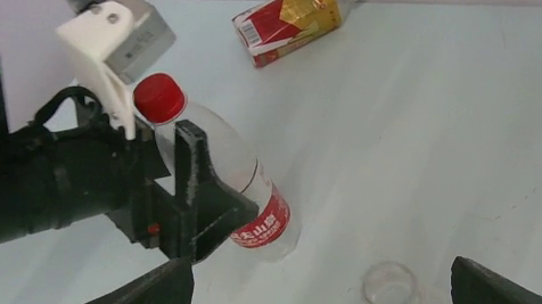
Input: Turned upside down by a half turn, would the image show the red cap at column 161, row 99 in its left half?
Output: No
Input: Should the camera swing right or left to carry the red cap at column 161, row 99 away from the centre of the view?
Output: Right
